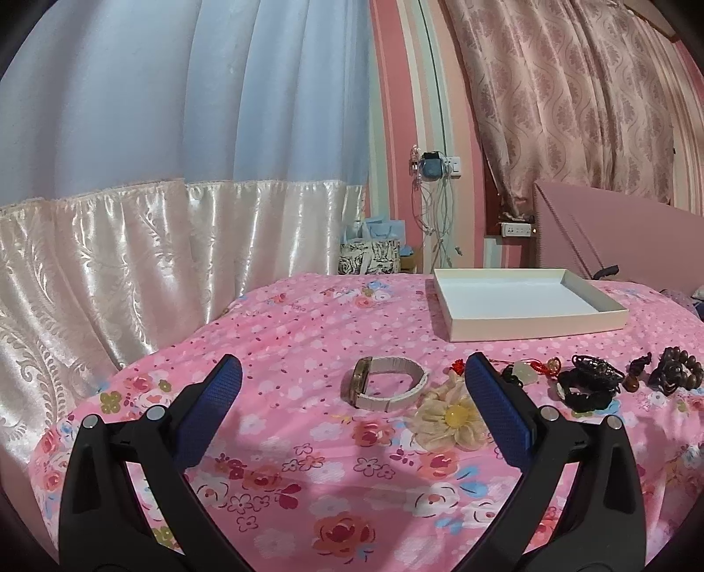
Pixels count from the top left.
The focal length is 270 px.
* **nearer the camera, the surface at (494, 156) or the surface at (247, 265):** surface at (247, 265)
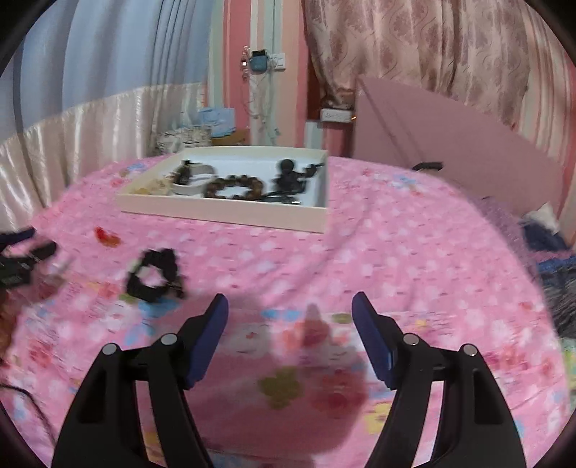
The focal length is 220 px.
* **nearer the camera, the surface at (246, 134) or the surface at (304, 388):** surface at (304, 388)
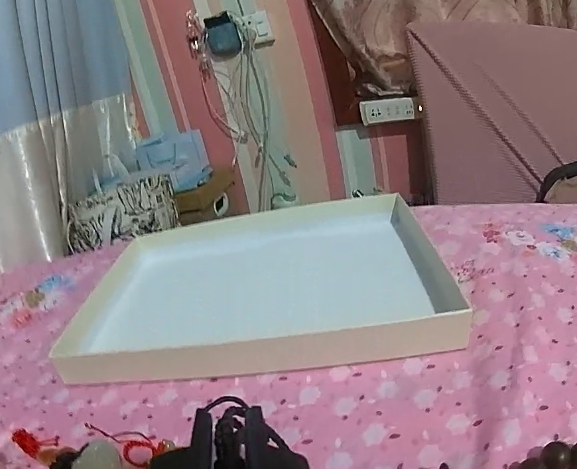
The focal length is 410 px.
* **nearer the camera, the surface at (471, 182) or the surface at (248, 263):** surface at (248, 263)
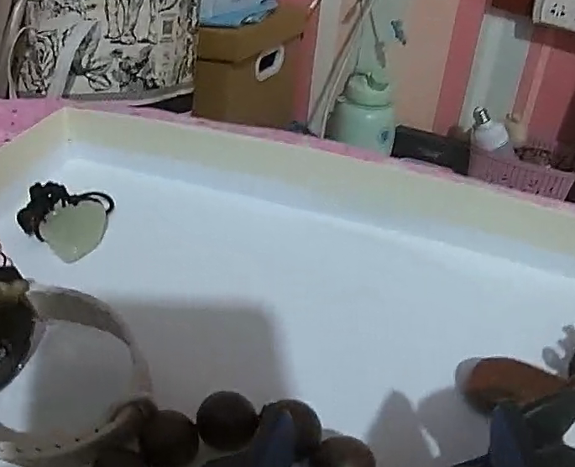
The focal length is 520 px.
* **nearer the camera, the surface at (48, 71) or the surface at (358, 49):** surface at (48, 71)
